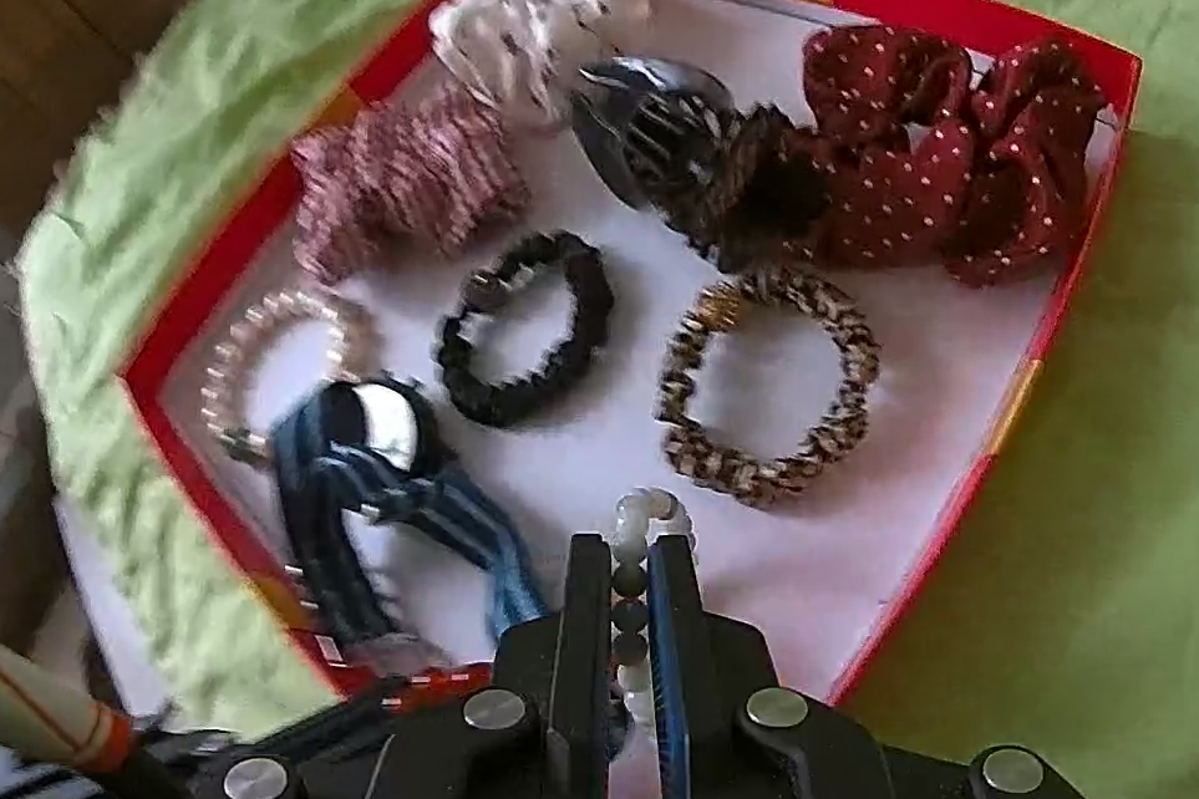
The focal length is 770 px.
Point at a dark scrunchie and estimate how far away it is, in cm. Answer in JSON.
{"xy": [487, 401], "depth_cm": 20.7}
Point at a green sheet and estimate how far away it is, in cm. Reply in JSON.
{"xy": [1185, 615], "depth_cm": 13.2}
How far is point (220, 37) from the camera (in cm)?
40.8
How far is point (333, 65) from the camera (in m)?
0.33
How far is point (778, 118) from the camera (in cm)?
17.8
